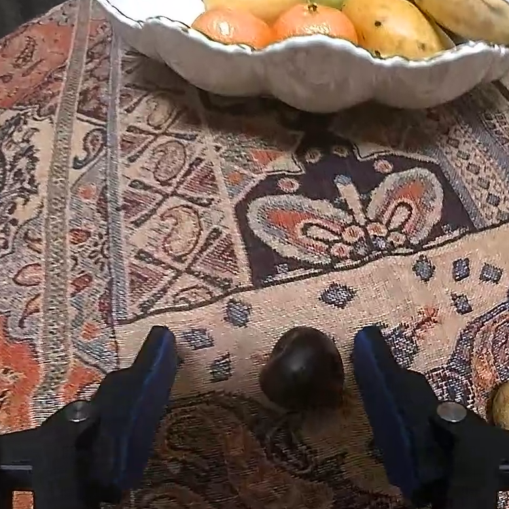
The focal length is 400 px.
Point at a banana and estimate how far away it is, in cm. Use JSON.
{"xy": [473, 13], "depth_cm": 15.1}
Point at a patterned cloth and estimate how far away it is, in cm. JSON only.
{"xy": [78, 199], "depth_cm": 18.3}
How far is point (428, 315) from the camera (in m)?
0.142
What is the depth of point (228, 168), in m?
0.185
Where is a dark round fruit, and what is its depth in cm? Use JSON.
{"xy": [303, 373], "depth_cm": 11.3}
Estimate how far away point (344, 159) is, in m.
0.187
